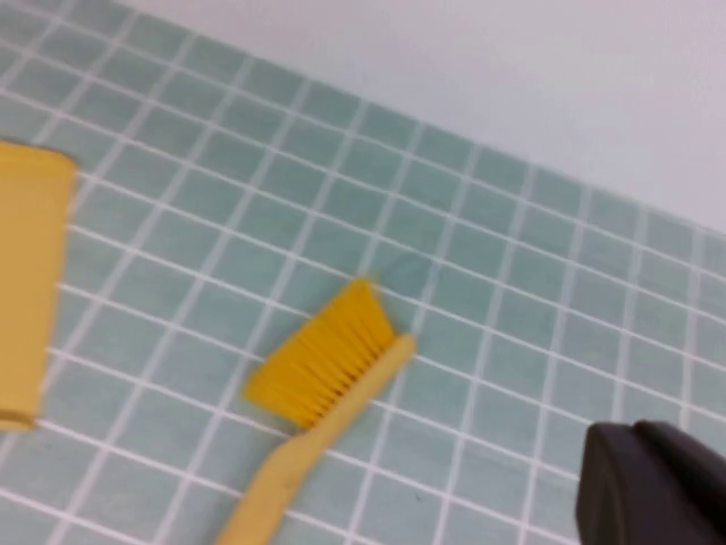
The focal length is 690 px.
### Depth reading at the brush at (324, 362) (cm)? Say it as you would aloud.
forty centimetres

### How far is pixel (242, 257) from where the picture was taken (cm)? Say it as you would aloud.
forty-four centimetres

### What's the range from the camera to pixel (419, 290) (cm)? Say it as you would aloud.
forty-six centimetres

### How do pixel (354, 403) and pixel (56, 70) compare, which is closer to the camera?
pixel (354, 403)

### Please tell me the depth of pixel (385, 442) as seen from the camera. Use cm. Say it as you would aloud.
forty centimetres

### So how far away from us is pixel (126, 157) in this picture (cm)? Say it as you would aloud.
forty-six centimetres

### how far away is pixel (143, 200) from the camera in this shot
Use cm. Say it as you would aloud.
forty-five centimetres

